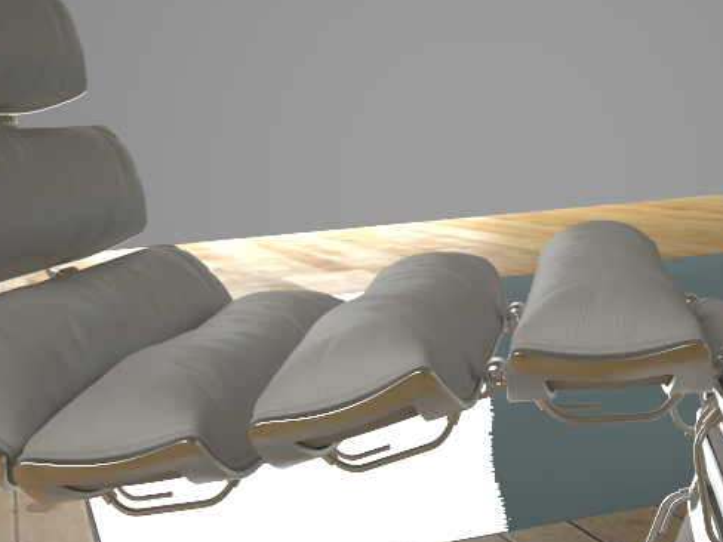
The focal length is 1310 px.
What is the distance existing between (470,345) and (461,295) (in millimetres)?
107

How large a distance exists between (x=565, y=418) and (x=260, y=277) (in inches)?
152

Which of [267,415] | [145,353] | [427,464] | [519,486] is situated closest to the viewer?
[267,415]

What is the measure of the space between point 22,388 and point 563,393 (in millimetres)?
1594

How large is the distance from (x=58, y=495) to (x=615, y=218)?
5.46 m

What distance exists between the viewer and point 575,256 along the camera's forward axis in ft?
3.06

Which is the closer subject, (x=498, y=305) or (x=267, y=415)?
(x=267, y=415)

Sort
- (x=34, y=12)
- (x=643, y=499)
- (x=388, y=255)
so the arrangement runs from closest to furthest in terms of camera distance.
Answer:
(x=34, y=12) → (x=643, y=499) → (x=388, y=255)

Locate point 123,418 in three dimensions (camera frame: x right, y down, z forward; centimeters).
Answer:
(-15, 9, 87)

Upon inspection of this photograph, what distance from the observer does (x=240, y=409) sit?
3.09 ft

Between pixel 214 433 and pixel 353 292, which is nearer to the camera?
pixel 214 433

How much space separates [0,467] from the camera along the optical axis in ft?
2.85

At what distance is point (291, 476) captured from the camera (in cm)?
197

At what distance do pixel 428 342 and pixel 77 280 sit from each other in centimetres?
37

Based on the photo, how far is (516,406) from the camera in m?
2.30

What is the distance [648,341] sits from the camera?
0.80 meters

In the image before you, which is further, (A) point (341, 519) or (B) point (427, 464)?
(B) point (427, 464)

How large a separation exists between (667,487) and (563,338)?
999mm

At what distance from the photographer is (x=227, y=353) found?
3.26ft

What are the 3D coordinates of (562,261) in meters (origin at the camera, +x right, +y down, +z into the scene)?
(0.14, -0.01, 0.93)

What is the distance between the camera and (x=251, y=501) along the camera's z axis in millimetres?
1859

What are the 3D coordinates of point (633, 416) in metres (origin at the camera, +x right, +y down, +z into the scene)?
(0.19, 0.10, 0.90)

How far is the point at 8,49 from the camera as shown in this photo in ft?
3.89
